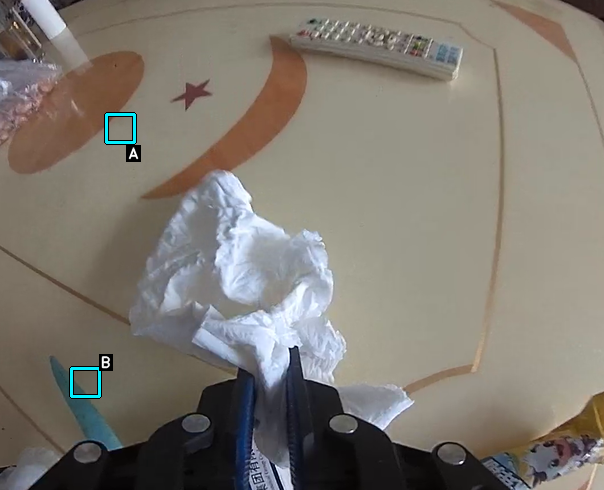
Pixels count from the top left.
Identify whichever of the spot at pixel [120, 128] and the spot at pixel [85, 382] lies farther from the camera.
The spot at pixel [120, 128] is further.
